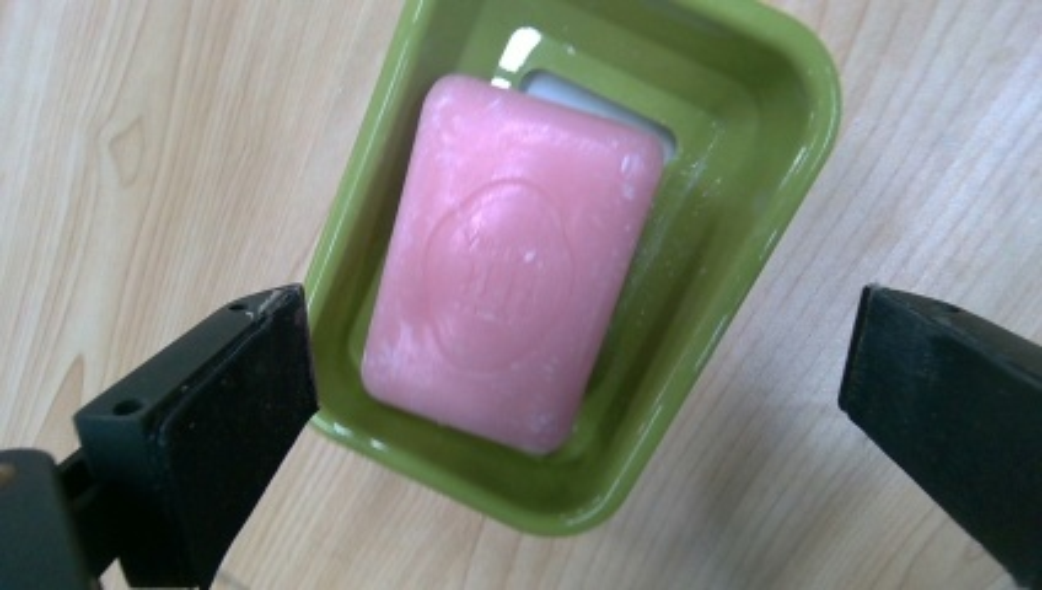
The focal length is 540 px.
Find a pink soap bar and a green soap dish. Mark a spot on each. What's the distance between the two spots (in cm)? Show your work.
Pink soap bar: pixel (534, 175), depth ≈ 10.7 cm
Green soap dish: pixel (713, 67), depth ≈ 11.9 cm
Gap in the image plane ≈ 4.9 cm
Depth gap = 11.9 − 10.7 = 1.2 cm
Distance = √(gap in the image plane² + depth gap²) = √(4.9² + 1.2²) = 5.0 cm
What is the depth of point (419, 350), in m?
0.119
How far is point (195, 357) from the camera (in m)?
0.066
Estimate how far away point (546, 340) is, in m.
0.114
